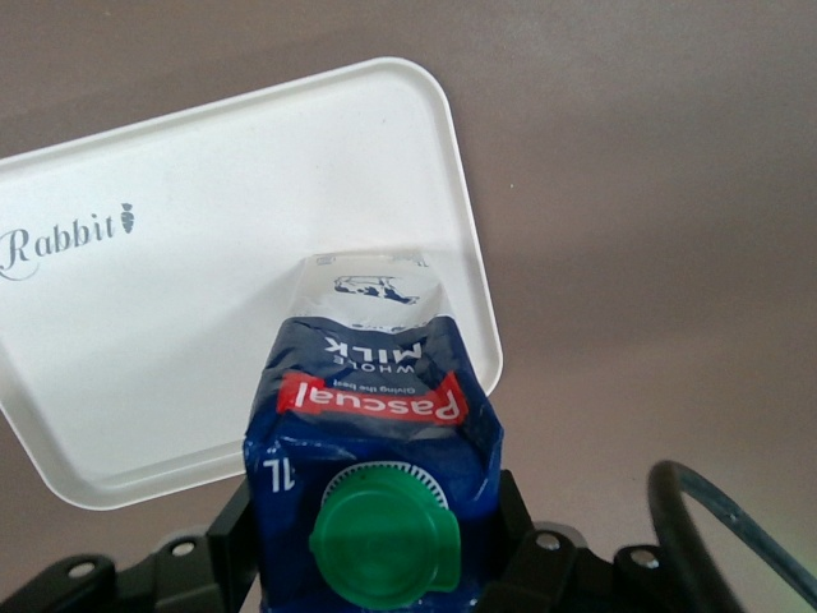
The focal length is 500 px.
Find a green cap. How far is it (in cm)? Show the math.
Pixel: (384, 543)
Edges: (316, 557), (452, 514)
Apparent span = √((452 - 316)² + (557 - 514)²) = 143 px
Real span ≈ 3.3 cm
Distance from the camera = focal length · real span / apparent span = 500 · 3.3 / 143 = 11.5 cm
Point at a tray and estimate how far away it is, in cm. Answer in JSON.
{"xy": [157, 236], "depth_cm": 28.6}
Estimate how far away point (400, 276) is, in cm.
25.3
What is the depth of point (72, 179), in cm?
27.3
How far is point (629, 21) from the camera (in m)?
0.281
